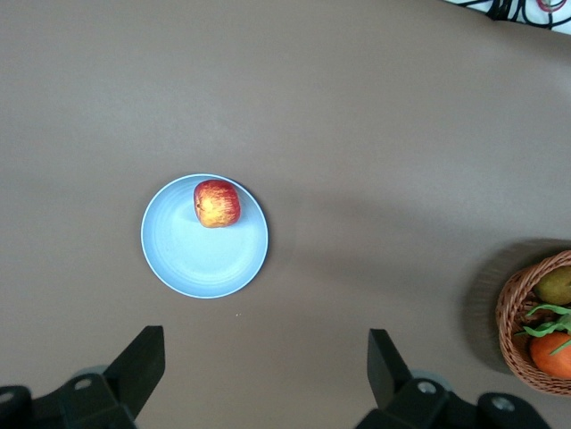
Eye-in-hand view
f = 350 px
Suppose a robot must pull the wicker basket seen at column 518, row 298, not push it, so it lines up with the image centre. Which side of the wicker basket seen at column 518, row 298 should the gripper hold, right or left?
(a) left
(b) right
a
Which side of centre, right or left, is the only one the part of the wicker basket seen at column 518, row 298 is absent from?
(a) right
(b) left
b
